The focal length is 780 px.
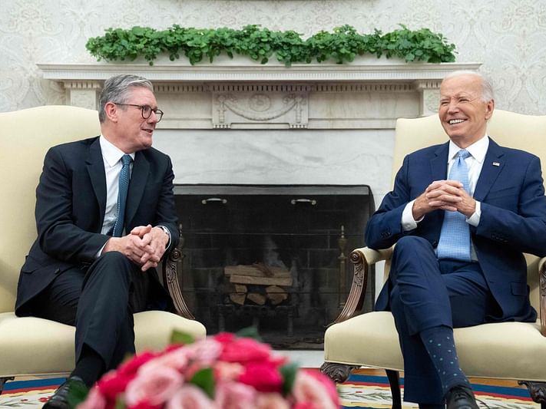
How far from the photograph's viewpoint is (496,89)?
4534 millimetres

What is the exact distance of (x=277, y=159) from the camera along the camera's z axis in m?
4.48

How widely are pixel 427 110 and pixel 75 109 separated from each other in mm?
2134

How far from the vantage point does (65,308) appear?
7.92 ft

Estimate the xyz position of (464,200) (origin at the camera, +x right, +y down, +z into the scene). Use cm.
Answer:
(60, -1, 245)

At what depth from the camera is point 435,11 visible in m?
4.53

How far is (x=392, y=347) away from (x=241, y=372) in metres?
1.50

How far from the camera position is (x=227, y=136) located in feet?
14.7

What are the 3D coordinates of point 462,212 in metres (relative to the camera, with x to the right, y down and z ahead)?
(0.60, 0.03, 2.47)

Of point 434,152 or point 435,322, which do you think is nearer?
point 435,322

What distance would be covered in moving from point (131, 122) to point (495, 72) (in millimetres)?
2599

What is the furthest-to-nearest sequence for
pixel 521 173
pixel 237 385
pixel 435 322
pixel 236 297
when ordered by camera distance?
pixel 236 297
pixel 521 173
pixel 435 322
pixel 237 385

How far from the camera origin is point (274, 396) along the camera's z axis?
879 mm

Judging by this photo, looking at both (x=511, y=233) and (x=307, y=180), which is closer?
(x=511, y=233)

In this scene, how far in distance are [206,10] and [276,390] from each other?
394 cm

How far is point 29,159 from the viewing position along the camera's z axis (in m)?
2.78

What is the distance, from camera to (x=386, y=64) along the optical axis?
4.28 metres

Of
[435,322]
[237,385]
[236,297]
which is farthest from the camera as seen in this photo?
[236,297]

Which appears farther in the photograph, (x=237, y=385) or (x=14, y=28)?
(x=14, y=28)

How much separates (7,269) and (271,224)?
196 cm

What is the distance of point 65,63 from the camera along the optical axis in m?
4.51

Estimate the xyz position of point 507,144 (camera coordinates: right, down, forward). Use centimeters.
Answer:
(87, -22, 291)

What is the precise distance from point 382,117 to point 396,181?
1.70m
